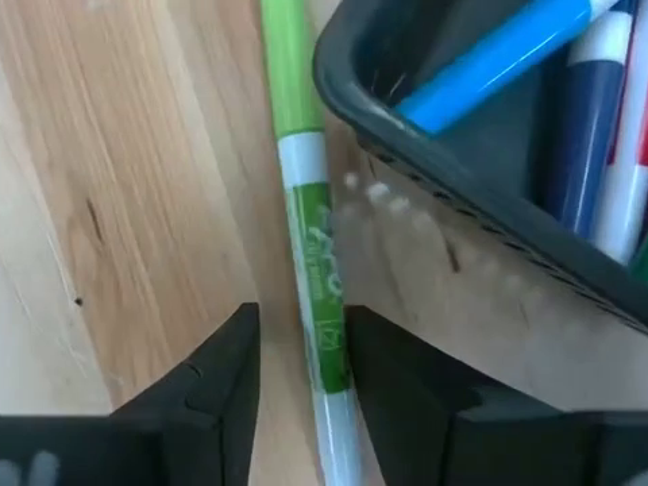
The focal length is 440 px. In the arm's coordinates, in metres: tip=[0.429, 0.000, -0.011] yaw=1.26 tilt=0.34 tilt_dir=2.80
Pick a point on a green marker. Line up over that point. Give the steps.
Green marker: at (312, 270)
Where the gripper would land: (305, 321)
Gap right in the image ≈ 0.001 m
Gap up in the image ≈ 0.014 m
Image right, in the arm's axes = (cos(yaw), sin(yaw)) = (cos(1.26), sin(1.26)) = (0.306, 0.952)
Image up, in the arm's axes = (-sin(yaw), cos(yaw)) = (-0.952, 0.306)
Move = gap right · image right + gap up · image up = 0.001 · (0.306, 0.952) + 0.014 · (-0.952, 0.306) = (-0.013, 0.005) m
Target = tip + move = (0.429, 0.000) + (-0.013, 0.005) = (0.416, 0.005) m
Distance to move = √((-0.013)² + 0.005²) = 0.014 m
Lined up already (within 0.02 m)? 0.014 < 0.02, so yes
